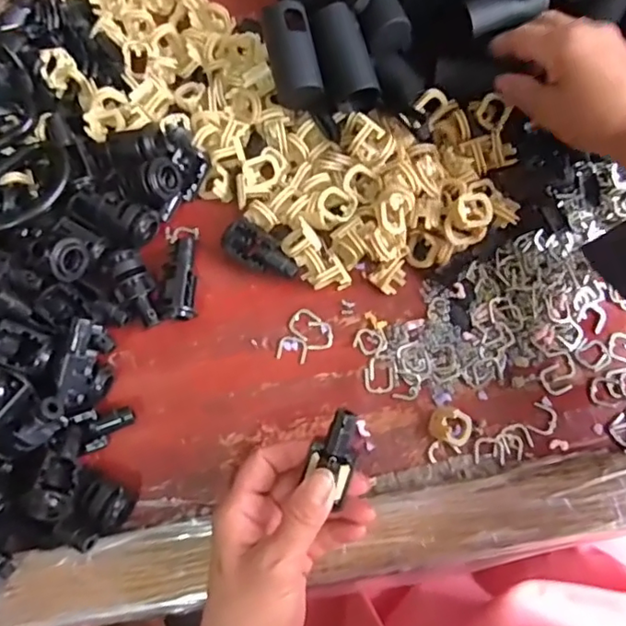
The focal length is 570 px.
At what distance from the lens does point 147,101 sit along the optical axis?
15.79 inches

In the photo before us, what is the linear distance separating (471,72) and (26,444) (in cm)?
36.8

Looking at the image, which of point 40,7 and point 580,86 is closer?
point 580,86

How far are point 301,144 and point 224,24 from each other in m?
0.12

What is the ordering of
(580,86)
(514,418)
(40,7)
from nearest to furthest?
(580,86)
(514,418)
(40,7)

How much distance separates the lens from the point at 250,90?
392 mm

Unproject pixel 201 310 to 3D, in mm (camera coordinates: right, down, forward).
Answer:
(-75, -2, 384)

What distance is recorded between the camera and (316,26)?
0.37 metres

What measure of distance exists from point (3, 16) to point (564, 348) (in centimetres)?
46.7

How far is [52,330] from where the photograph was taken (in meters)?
0.34

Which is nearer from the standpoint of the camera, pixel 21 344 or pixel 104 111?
pixel 21 344

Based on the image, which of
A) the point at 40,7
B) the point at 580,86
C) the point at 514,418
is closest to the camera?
the point at 580,86

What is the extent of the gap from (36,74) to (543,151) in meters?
0.36

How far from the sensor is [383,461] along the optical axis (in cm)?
36.9

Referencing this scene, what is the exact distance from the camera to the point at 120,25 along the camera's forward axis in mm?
420

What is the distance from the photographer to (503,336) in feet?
1.26

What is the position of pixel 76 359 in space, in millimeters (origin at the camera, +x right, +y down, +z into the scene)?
(-139, 27, 336)

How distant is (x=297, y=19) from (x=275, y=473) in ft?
0.96

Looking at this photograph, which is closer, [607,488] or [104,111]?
[607,488]

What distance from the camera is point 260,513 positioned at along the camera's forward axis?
301mm

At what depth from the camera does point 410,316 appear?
1.288 feet

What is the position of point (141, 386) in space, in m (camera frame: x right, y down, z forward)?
(-0.113, 0.048, 0.375)

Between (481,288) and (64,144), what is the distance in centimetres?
29.4
